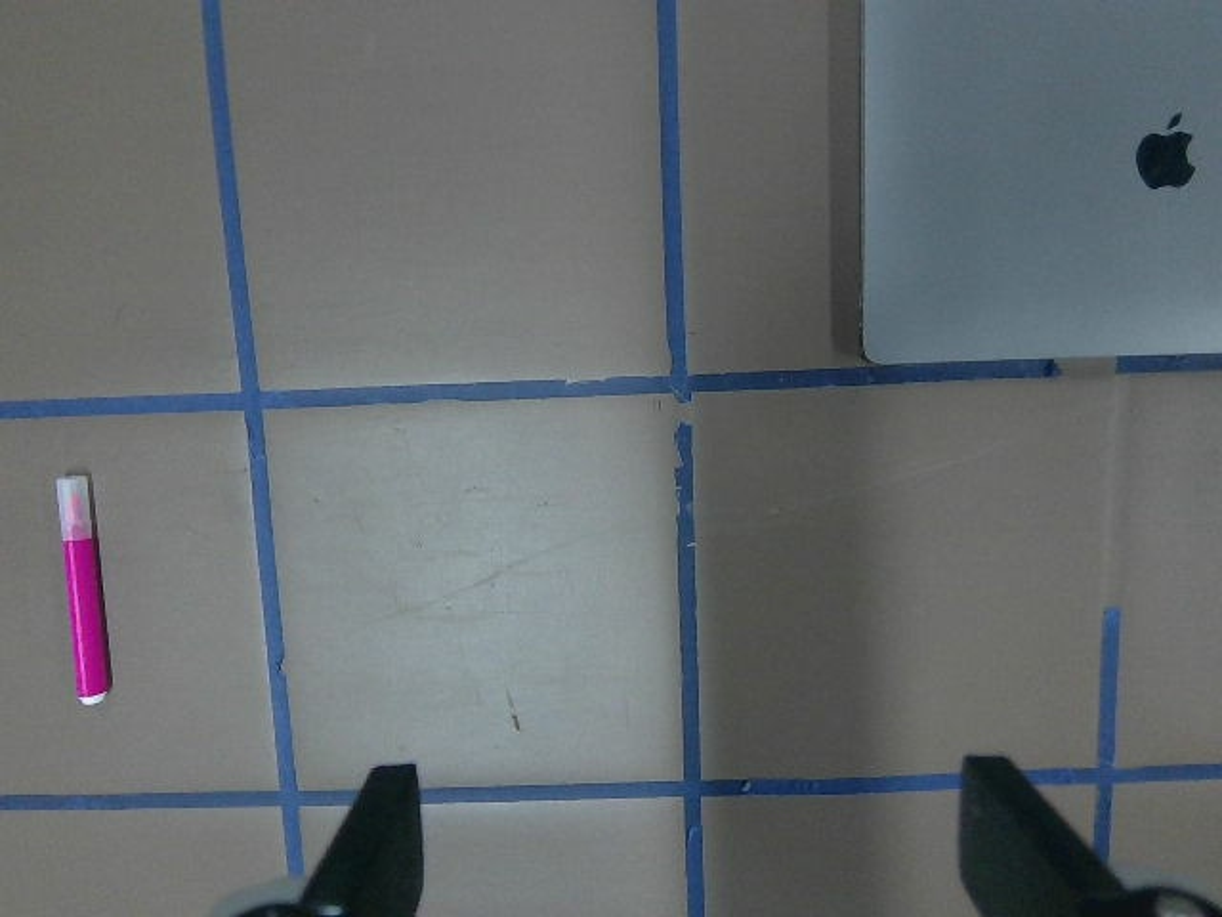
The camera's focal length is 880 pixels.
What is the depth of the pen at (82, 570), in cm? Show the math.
Real size ≈ 13.5 cm
Endpoints: (73, 474), (95, 704)
Apparent size = √((95 − 73)² + (704 − 474)²) = 231 px
Depth = focal length × real size / apparent size = 880 × 13.5 / 231 = 51.4 cm
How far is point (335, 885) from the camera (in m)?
0.111
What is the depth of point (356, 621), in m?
0.505
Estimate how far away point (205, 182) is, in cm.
46.9
